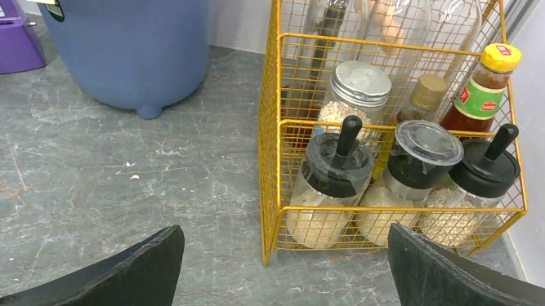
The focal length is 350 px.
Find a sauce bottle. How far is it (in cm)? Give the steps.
Location: (473, 111)
Edges: (468, 80), (500, 100)
Size in the image = sqrt((500 - 468)**2 + (100 - 80)**2) = 38 px
Actual size ~ 3.6 cm
Depth = focal length * actual size / size in the image = 350 * 3.6 / 38 = 33.2 cm
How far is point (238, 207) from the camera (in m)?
0.448
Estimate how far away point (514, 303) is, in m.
0.068
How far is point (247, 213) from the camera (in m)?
0.443
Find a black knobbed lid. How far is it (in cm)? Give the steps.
Location: (484, 174)
Edges: (475, 194), (506, 124)
Size in the image = sqrt((506 - 475)**2 + (194 - 124)**2) = 77 px
Actual size ~ 7.0 cm
Depth = focal length * actual size / size in the image = 350 * 7.0 / 77 = 31.8 cm
